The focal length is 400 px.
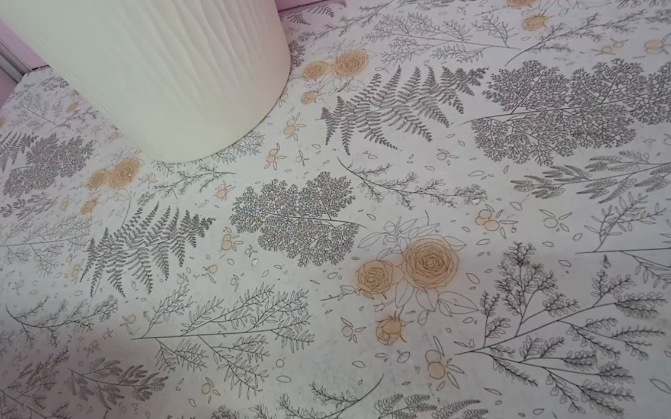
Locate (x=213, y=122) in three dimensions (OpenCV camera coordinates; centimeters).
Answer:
(-12.5, -8.2, 39.5)

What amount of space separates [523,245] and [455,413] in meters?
0.117

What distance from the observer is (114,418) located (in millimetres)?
300

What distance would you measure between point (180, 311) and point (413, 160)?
0.777 feet

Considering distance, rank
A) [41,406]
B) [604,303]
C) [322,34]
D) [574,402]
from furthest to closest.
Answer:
[322,34]
[41,406]
[604,303]
[574,402]

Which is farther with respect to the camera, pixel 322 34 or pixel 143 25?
pixel 322 34

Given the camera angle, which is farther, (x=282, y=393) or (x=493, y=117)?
(x=493, y=117)

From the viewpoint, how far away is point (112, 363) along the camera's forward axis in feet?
1.074

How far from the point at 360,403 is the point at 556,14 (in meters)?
0.368

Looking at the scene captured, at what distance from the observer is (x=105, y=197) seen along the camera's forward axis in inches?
17.44

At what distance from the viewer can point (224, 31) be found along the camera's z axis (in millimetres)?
348

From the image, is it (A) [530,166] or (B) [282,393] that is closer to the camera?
(B) [282,393]

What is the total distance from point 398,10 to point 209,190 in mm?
283

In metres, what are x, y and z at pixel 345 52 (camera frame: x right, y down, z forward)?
(0.008, -0.163, 0.454)

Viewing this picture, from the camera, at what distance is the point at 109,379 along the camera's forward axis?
31.9 centimetres

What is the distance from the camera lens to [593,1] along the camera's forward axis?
15.52 inches

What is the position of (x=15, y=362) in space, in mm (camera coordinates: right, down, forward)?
(-316, 141, 355)

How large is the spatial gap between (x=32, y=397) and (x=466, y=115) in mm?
455

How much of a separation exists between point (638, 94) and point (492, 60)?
112 mm

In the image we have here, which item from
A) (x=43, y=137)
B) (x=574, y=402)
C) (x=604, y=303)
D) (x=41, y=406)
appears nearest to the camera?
(x=574, y=402)

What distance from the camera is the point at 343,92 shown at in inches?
16.68

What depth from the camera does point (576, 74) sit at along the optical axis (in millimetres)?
358

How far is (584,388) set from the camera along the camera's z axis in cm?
24.2
